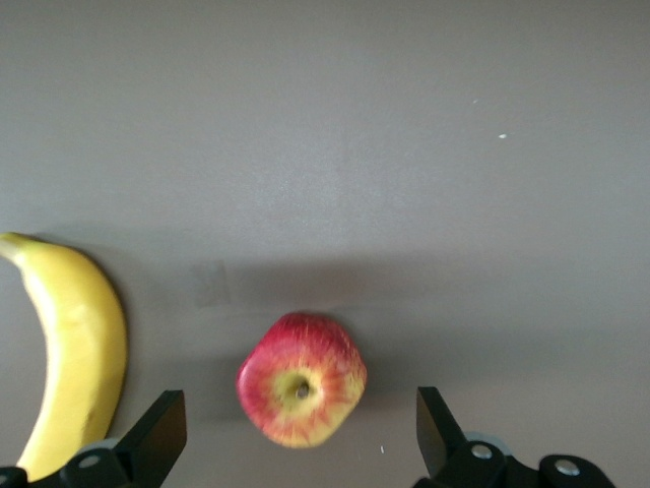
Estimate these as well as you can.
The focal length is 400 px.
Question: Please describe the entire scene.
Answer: A yellow banana and a red and yellow apple rest on a plain grey surface, with the banana at the left and the apple nearer the middle. Two black gripper fingers with visible metal screws extend into view from the bottom edge. The rest of the surface is mostly bare, apart from a few tiny white specks and soft shadows.

Question: How far in front of the end effector tip, along its axis, is the banana @ [73, 347]? I need it in cm. Just the number.
Answer: 6.5

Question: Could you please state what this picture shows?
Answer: The picture shows a banana and an apple on a grey surface, with the two black fingers of a gripper visible at the bottom.

Question: Operator check: the banana @ [73, 347] left or right of TCP?
Answer: left

